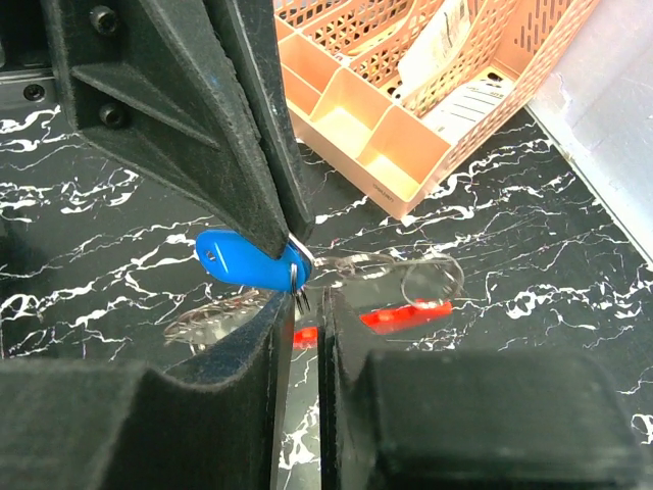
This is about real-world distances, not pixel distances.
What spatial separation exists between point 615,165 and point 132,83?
0.588m

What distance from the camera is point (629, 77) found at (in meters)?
0.473

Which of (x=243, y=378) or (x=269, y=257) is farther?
(x=269, y=257)

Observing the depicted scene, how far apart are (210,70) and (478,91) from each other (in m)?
0.533

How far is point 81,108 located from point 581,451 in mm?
146

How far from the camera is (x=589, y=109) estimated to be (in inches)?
20.77

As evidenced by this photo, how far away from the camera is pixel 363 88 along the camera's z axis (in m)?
0.466

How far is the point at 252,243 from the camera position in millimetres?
124

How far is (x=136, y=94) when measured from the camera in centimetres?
11.5

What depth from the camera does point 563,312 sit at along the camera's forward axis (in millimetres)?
445

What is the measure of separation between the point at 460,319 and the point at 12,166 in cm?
55.8

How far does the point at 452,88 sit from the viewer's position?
1.805 ft

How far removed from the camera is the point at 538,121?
1.892ft

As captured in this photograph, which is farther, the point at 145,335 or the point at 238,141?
the point at 145,335

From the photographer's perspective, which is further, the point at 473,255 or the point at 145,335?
the point at 473,255

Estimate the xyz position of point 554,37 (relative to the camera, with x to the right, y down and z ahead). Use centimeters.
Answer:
(24.6, -22.9, 43.0)

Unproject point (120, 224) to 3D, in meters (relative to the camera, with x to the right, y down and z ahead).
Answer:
(-0.237, -0.028, 0.457)

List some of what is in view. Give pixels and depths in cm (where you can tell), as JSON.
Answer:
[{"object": "blue-headed key", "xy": [243, 262], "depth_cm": 13.6}, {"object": "small wire ring", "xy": [294, 271]}]
